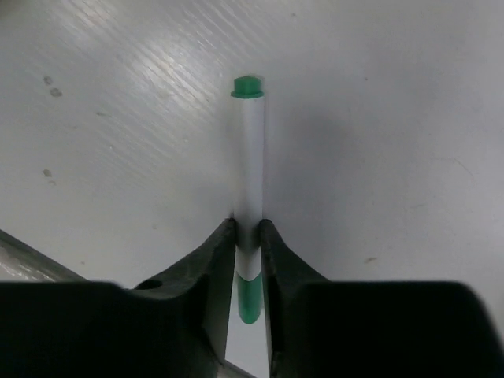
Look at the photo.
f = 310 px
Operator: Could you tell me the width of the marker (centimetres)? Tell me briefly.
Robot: Around 1.3 cm across.
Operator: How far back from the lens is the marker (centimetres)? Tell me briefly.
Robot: About 12.2 cm.
